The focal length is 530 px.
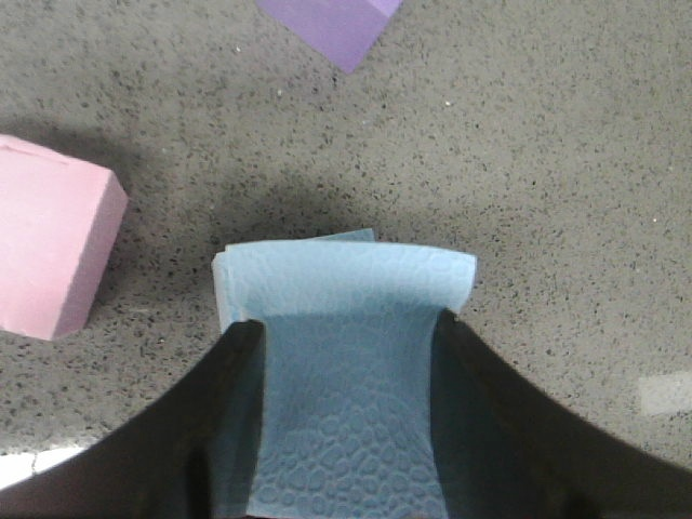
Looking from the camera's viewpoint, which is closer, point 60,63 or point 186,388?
point 186,388

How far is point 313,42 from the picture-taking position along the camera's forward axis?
0.880 ft

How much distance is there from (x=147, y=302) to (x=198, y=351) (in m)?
0.032

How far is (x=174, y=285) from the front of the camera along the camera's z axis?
24.0 centimetres

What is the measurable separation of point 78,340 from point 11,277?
0.214 ft

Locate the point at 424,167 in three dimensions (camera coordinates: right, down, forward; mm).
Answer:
(41, -37, 283)

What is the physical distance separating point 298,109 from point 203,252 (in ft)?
0.280

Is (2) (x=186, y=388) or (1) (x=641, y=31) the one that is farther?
(1) (x=641, y=31)

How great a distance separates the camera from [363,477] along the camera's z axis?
4.66 inches

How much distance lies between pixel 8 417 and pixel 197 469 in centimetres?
19.2

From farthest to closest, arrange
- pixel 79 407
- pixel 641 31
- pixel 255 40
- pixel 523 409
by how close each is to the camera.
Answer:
pixel 641 31 → pixel 255 40 → pixel 79 407 → pixel 523 409

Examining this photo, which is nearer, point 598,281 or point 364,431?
point 364,431

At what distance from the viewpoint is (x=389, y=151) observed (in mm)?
278

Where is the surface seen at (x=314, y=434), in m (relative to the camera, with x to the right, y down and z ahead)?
(-0.007, 0.045, 0.120)

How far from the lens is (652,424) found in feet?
1.000

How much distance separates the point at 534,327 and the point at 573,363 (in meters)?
0.031

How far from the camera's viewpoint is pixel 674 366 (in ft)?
1.029

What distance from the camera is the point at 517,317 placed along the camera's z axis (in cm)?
28.8

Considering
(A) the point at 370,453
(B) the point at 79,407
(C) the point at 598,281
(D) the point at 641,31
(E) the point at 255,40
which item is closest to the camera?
(A) the point at 370,453

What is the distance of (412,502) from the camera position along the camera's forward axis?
117 mm

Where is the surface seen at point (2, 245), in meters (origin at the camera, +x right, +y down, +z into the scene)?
(-0.110, 0.003, 0.170)

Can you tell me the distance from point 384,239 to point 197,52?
0.423ft

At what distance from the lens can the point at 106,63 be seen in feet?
0.799
